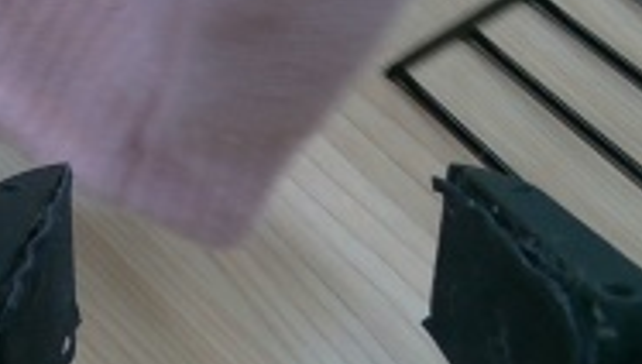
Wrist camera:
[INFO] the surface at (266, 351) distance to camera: 20.2 centimetres.
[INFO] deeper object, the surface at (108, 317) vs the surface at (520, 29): The surface at (520, 29).
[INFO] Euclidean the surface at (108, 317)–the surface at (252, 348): 4.1 centimetres.
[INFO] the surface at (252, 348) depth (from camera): 20.2 centimetres.
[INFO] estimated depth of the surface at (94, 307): 20.3 centimetres.
